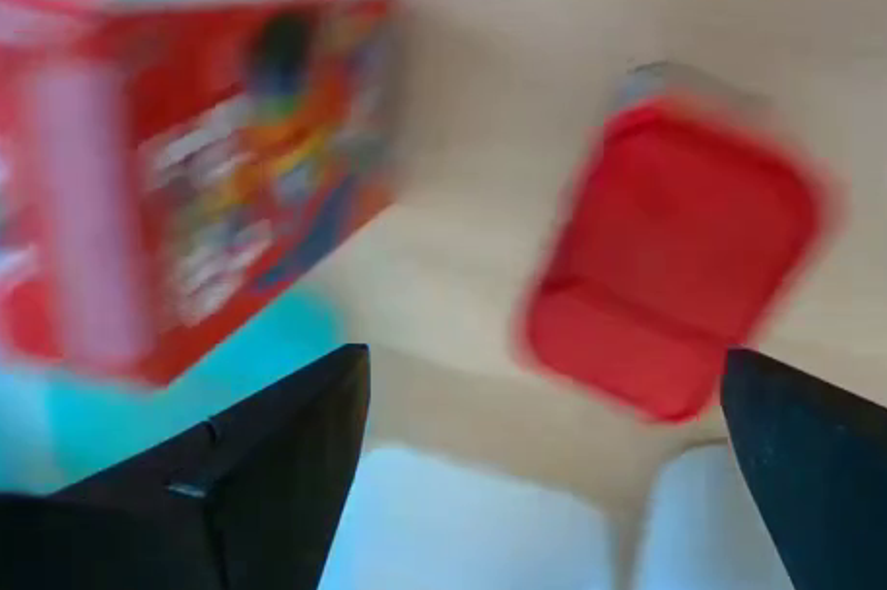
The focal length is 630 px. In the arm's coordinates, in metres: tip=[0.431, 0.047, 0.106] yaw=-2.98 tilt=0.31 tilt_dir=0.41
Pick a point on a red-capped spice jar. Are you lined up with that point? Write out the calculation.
Red-capped spice jar: pixel (674, 262)
Spot straight below the gripper: (572, 300)
Gap right in the image ≈ 0.020 m
Gap up in the image ≈ 0.011 m
Image right, in the arm's axes = (cos(yaw), sin(yaw)) = (cos(-2.98), sin(-2.98)) = (-0.987, -0.161)
Image up, in the arm's axes = (-sin(yaw), cos(yaw)) = (0.161, -0.987)
Move = gap right × image right + gap up × image up = 0.020 × (-0.987, -0.161) + 0.011 × (0.161, -0.987) = (-0.018, -0.014) m
Goal = tip + move = (0.431, 0.047) + (-0.018, -0.014) = (0.413, 0.033) m
Length of the move = √((-0.018)² + (-0.014)²) = 0.023 m
Lined up (within 0.02 m)? 0.023 ≥ 0.02, so no
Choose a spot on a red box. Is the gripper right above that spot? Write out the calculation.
Red box: pixel (150, 162)
Spot straight below the gripper: (572, 300)
Gap right in the image ≈ -0.071 m
Gap up in the image ≈ 0.034 m
Image right, in the arm's axes = (cos(yaw), sin(yaw)) = (cos(-2.98), sin(-2.98)) = (-0.987, -0.161)
Image up, in the arm's axes = (-sin(yaw), cos(yaw)) = (0.161, -0.987)
Move = gap right × image right + gap up × image up = -0.071 × (-0.987, -0.161) + 0.034 × (0.161, -0.987) = (0.076, -0.022) m
Goal = tip + move = (0.431, 0.047) + (0.076, -0.022) = (0.507, 0.025) m
Length of the move = √(0.076² + (-0.022)²) = 0.079 m
Lined up (within 0.02 m)? 0.079 ≥ 0.02, so no
